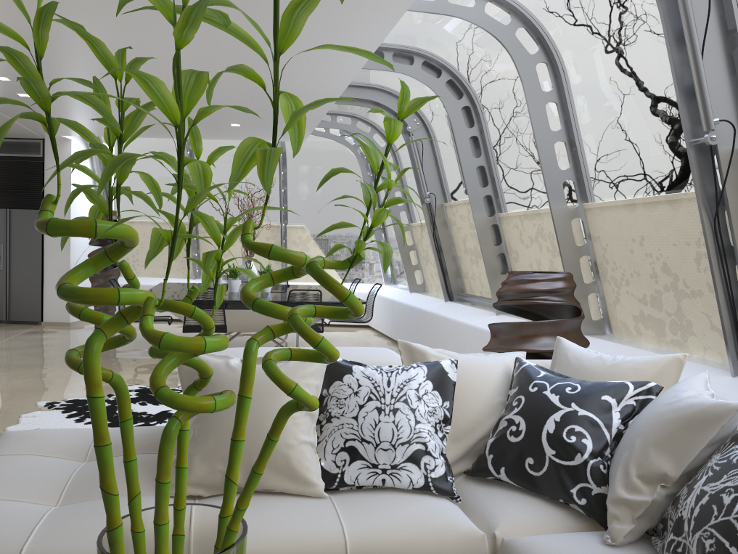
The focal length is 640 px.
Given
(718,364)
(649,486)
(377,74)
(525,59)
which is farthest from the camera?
(377,74)

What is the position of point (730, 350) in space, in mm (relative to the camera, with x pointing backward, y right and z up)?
(-3430, 1926, -391)

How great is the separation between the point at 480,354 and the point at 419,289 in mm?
6659

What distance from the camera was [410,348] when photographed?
2714 millimetres

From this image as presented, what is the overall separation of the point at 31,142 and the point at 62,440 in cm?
918

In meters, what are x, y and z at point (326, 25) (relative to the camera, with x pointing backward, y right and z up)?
(-4.52, -0.30, 1.76)

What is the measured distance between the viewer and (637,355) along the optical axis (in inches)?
165

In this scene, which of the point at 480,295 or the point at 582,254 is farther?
the point at 480,295

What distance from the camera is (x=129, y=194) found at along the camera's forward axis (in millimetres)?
1105

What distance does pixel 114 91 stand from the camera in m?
6.71

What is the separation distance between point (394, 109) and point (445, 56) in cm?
164

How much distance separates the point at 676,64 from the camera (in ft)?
10.7

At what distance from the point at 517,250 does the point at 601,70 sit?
2.17 metres

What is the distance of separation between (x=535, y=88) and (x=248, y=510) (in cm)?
380

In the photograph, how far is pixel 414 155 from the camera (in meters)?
7.64

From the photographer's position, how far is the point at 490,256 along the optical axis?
252 inches

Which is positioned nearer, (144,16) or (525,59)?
(144,16)

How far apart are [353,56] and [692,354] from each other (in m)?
3.36

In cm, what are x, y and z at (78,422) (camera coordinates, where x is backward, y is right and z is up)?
(-470, -213, -107)

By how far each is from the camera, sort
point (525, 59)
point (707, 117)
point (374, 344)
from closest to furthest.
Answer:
point (707, 117), point (525, 59), point (374, 344)

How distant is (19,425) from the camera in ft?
15.1

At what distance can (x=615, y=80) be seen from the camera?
13.8 feet

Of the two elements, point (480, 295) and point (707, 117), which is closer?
point (707, 117)
